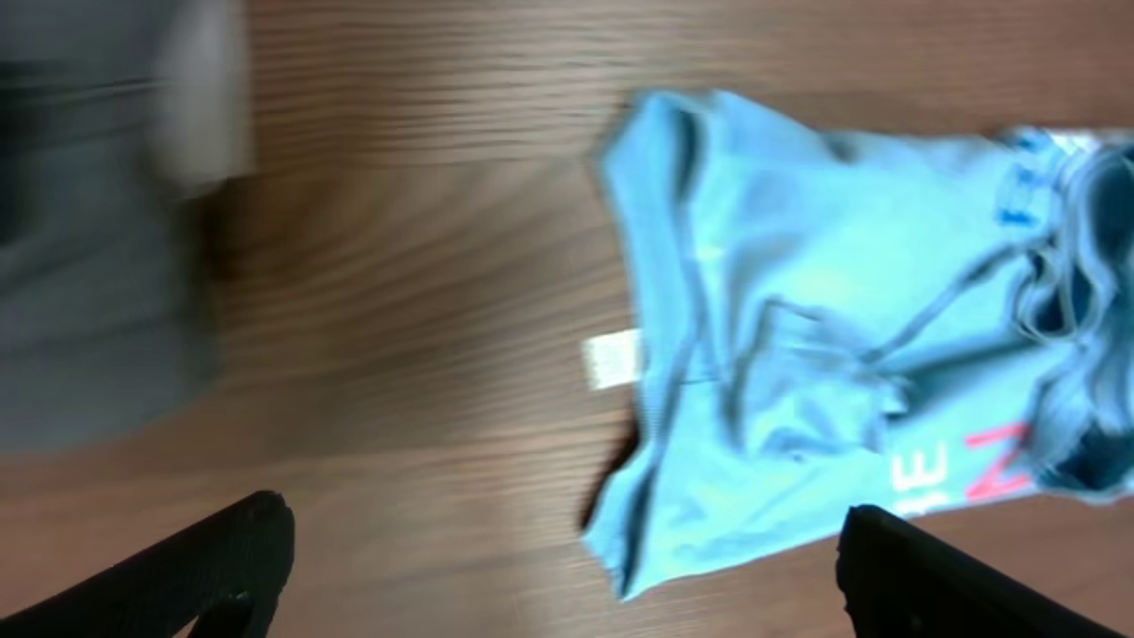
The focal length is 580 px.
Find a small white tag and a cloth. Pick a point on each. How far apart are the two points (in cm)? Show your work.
Small white tag: at (612, 357), depth ~ 26.8 cm
Cloth: at (876, 275), depth ~ 26.3 cm
Offset in the image plane ~ 12.7 cm
Depth offset = 26.8 - 26.3 = 0.5 cm
Straight-line distance = sqrt(offset in the image plane**2 + depth offset**2) = sqrt(12.7**2 + 0.5**2) = 12.7 cm
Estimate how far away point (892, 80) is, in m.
0.247
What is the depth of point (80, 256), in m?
0.145
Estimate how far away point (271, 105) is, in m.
0.211
